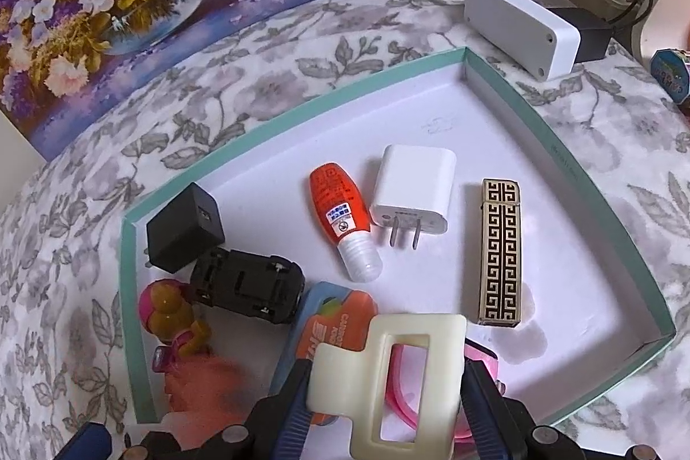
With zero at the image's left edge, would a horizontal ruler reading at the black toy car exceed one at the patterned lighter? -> No
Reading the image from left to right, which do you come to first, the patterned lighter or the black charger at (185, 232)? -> The black charger
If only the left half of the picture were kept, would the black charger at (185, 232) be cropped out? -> No
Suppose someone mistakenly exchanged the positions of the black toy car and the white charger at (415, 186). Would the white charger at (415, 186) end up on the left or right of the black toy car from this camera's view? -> Left
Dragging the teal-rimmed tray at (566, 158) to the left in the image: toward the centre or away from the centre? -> Toward the centre
